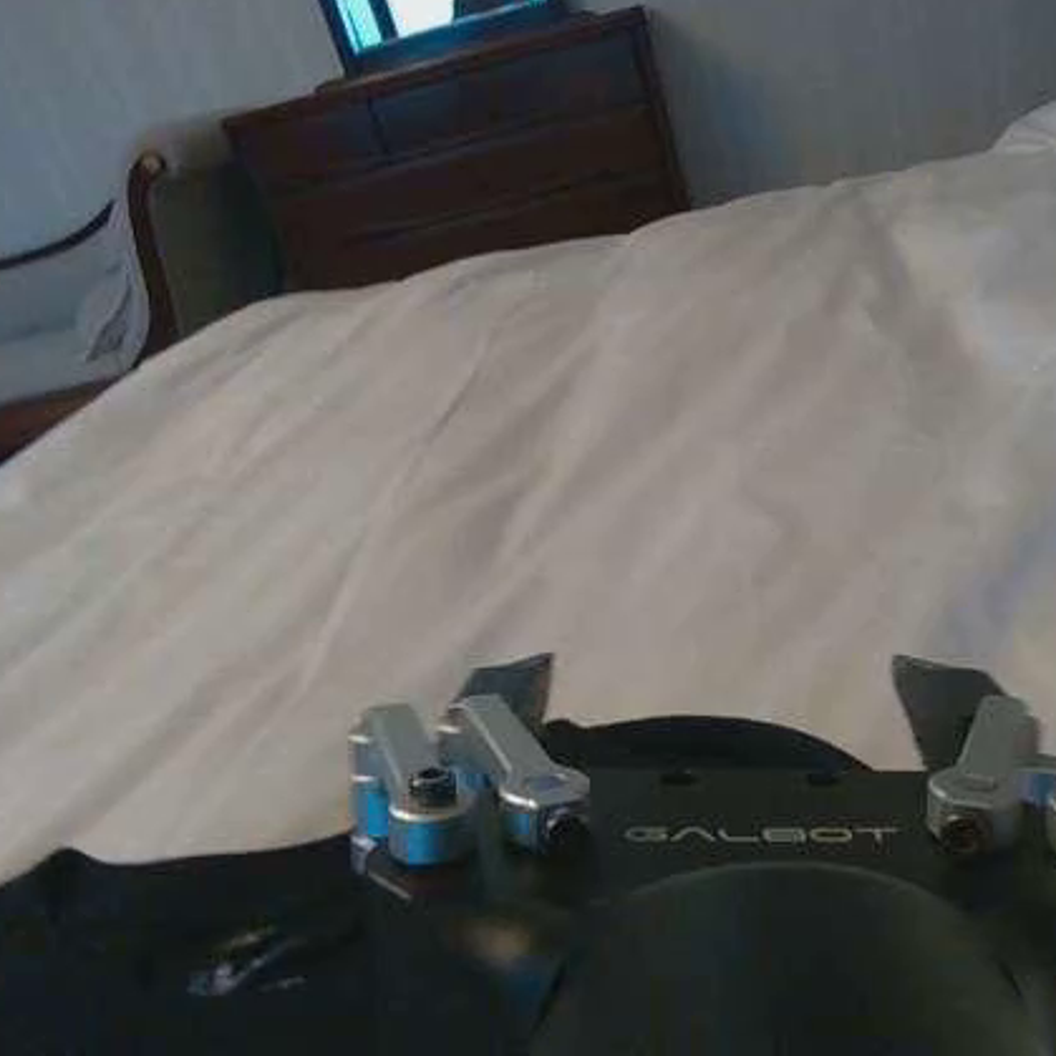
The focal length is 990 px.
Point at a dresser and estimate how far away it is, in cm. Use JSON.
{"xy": [520, 142], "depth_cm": 258.2}
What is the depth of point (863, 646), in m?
0.375
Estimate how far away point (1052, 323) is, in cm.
58.7
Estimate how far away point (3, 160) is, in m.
3.071
